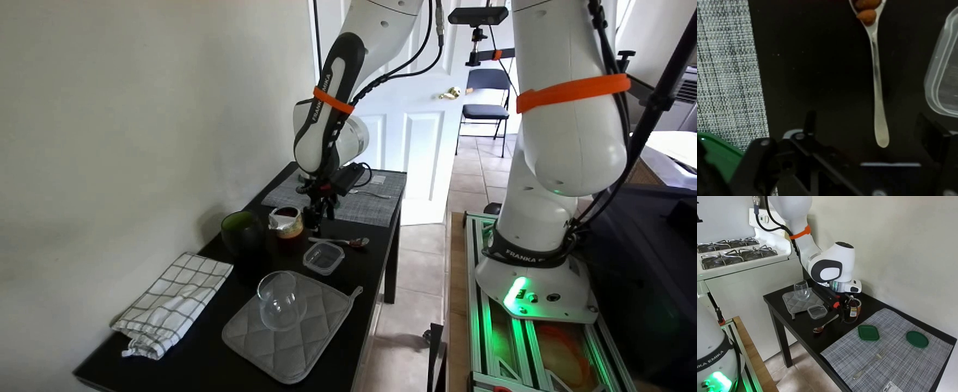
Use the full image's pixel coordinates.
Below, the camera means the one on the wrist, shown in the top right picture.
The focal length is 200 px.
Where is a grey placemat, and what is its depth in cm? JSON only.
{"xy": [707, 68], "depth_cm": 17.1}
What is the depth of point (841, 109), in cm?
19.2
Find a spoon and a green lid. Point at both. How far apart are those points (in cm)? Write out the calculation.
Spoon: pixel (878, 82), depth: about 18.6 cm
Green lid: pixel (721, 155), depth: about 19.1 cm
Difference in the image plane: about 16.4 cm
Depth difference = 19.1 - 18.6 = 0.5 cm
Total distance = sqrt(difference in the image plane^2 + depth difference^2) = sqrt(16.4^2 + 0.5^2) = 16.4 cm
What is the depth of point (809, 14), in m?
0.163
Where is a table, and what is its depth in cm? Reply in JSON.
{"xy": [816, 68], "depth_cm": 17.8}
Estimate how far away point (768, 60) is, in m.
0.173
